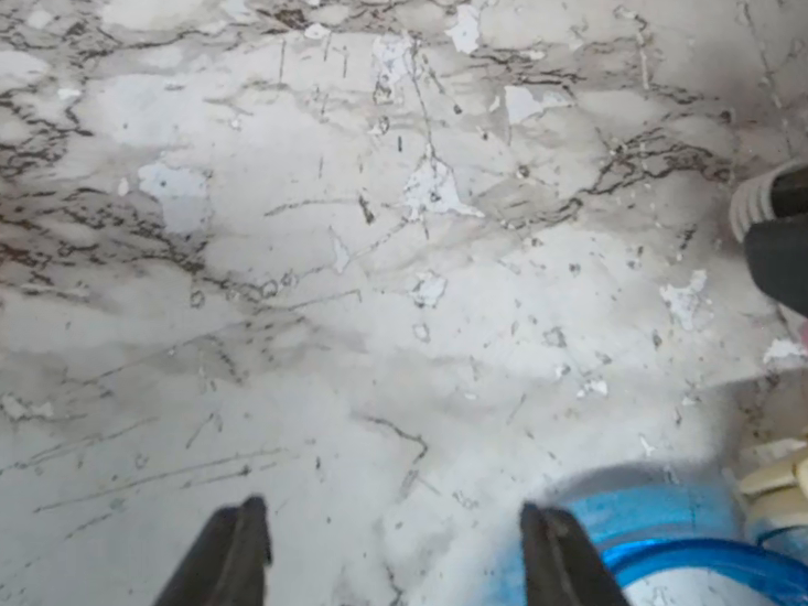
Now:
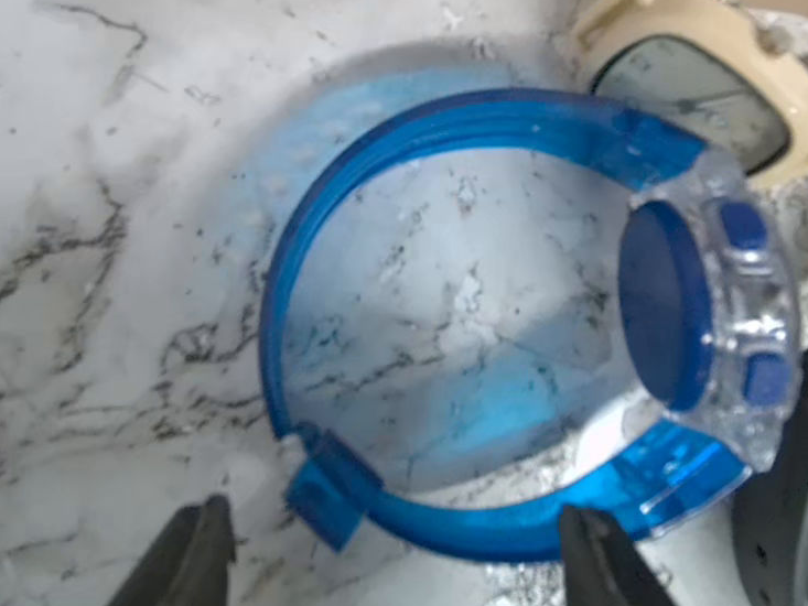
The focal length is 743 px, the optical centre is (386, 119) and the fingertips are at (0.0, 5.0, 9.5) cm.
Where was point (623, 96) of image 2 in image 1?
[792, 549]
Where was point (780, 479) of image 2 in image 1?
out of view
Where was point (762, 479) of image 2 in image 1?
out of view
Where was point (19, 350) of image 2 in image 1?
out of view
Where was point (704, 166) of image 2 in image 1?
out of view
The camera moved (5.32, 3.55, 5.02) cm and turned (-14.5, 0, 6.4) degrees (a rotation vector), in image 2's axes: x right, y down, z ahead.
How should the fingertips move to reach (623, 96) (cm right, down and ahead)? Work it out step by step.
Same point in image 1: (792, 549)
Lens distortion: small, but non-square pixels can throw off triangulation
Estimated depth: about 12.4 cm
Right of the camera = (x - centre x) * depth / focal length = (623 - 386) * 12.4 / 743 = 4.0 cm
Down from the camera = (y - centre y) * depth / focal length = (96 - 119) * 12.4 / 743 = -0.4 cm
From the fingertips = (right, down, depth) - fingertips = (4.0, -0.4, 12.4) - (0.0, 5.0, 9.5) = (4.0, -5.4, 2.9) cm
Would the fingertips close on that exact spot? no
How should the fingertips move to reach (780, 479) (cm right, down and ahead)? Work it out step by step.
Same point in image 1: out of view, so can't triangulate
Estimated depth: about 11.6 cm
Right of the camera: about 6.2 cm
Down from the camera: about 5.3 cm
From the fingertips = (right, down, depth) - fingertips = (6.2, 5.3, 11.6) - (0.0, 5.0, 9.5) = (6.2, 0.3, 2.1) cm
Would the fingertips close on that exact spot? no
